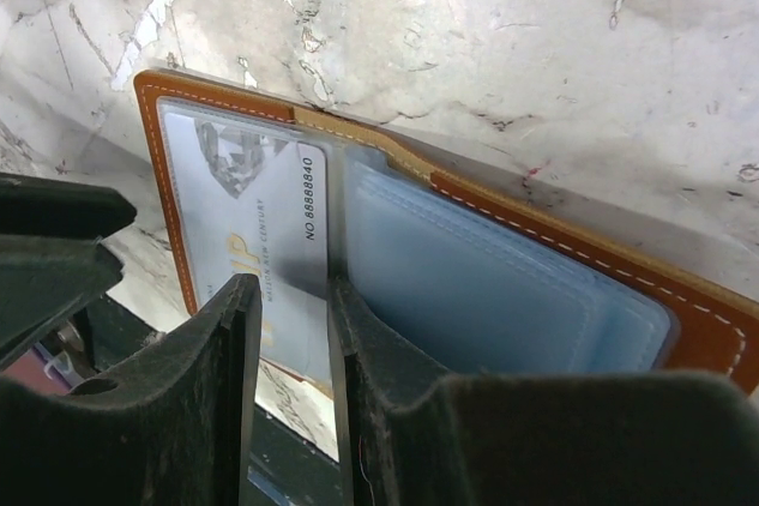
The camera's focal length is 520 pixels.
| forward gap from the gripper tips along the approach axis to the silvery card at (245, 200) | 1.9 cm. |
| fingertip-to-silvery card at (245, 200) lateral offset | 1.4 cm left. |
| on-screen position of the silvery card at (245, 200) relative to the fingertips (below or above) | Above. |
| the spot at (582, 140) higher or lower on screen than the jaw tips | Higher. |
